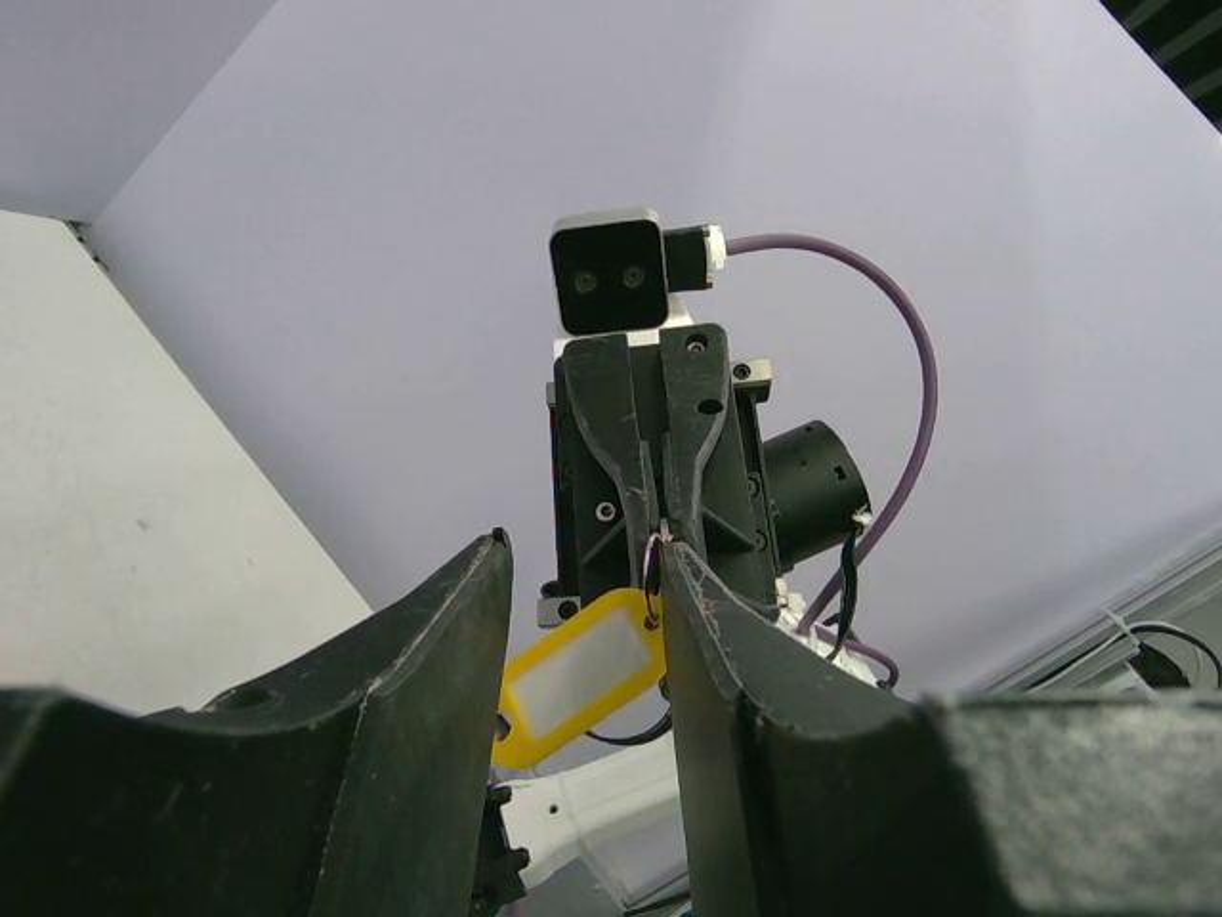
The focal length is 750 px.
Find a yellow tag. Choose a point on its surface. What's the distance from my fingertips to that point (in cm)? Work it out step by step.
Where the fingertips would meet: pixel (581, 553), depth ~ 14.9 cm
Yellow tag: pixel (600, 660), depth ~ 19.6 cm
Forward = object depth - fingertip depth = 19.6 - 14.9 = 4.7 cm
Right of the fingertips ~ 0.3 cm
Down from the fingertips ~ 3.3 cm
Distance = sqrt(forward**2 + right**2 + down**2) = sqrt(4.7**2 + 0.3**2 + 3.3**2) = 5.8 cm
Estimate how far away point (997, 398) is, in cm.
69.1
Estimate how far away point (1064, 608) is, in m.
0.704
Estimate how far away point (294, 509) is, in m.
0.896
